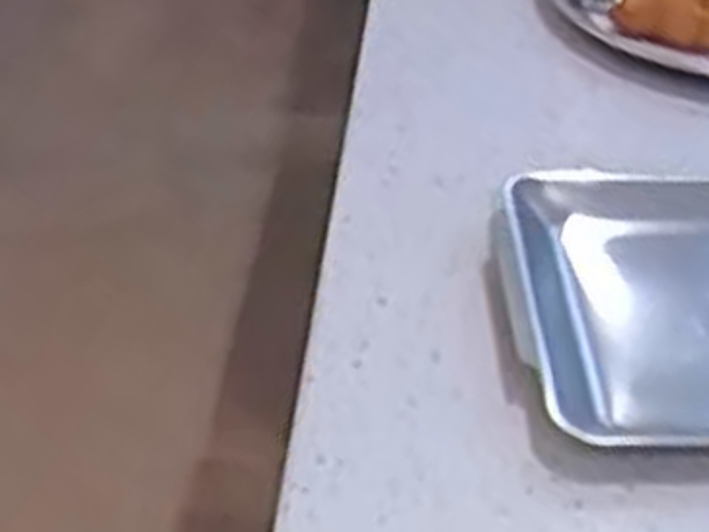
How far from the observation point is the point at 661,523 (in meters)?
0.41

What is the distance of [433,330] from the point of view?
1.515 ft

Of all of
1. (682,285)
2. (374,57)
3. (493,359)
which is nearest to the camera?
(493,359)

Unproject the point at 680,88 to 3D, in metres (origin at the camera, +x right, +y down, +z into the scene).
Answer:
(0.128, -0.069, 0.589)

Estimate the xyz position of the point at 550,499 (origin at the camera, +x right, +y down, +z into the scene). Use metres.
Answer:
(0.053, 0.063, 0.412)

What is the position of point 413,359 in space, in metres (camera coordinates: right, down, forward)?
(0.018, 0.028, 0.453)

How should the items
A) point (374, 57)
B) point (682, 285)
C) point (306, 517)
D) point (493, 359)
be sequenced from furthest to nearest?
point (374, 57)
point (682, 285)
point (493, 359)
point (306, 517)

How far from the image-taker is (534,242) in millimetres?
495

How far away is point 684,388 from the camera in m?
0.46

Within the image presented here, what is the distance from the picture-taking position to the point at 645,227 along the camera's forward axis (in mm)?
506

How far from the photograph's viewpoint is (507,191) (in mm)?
513

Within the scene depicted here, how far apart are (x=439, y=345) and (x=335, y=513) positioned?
0.07m

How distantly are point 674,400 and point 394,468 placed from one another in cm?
9.4

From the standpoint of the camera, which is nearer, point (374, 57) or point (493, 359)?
point (493, 359)

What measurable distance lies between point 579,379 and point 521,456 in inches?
1.42

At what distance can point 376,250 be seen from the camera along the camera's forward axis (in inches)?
19.50

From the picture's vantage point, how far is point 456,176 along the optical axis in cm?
53.3

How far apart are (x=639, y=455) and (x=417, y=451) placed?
2.42 inches

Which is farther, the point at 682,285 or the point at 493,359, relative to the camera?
the point at 682,285

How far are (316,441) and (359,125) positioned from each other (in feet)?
0.56

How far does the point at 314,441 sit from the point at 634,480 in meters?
0.09

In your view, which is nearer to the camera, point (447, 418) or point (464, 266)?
point (447, 418)

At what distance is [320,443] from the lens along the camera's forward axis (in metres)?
0.42
